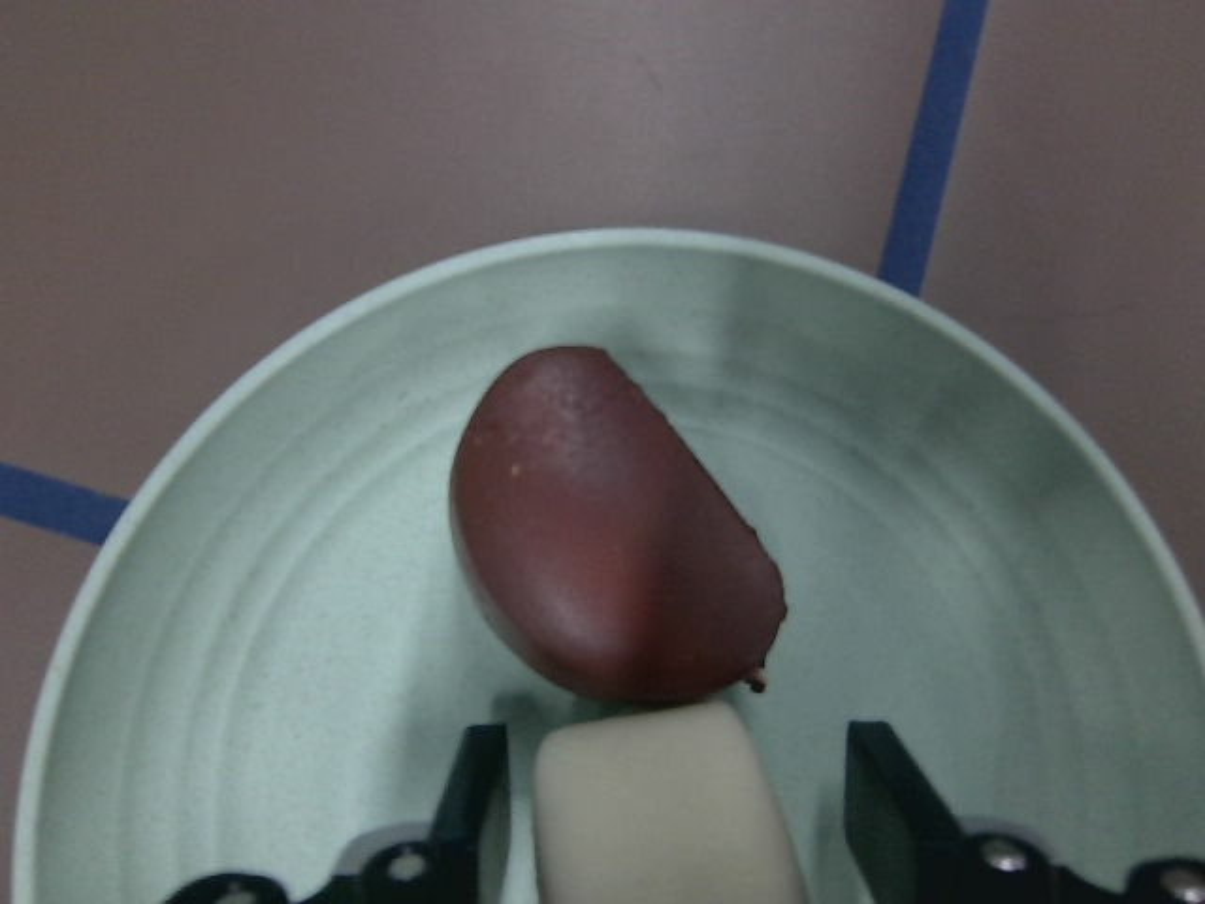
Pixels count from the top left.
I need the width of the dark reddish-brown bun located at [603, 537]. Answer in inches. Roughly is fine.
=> about 2 inches
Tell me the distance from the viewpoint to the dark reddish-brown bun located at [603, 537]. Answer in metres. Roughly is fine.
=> about 0.13 metres
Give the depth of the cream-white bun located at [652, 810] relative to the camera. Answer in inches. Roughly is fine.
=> about 5 inches
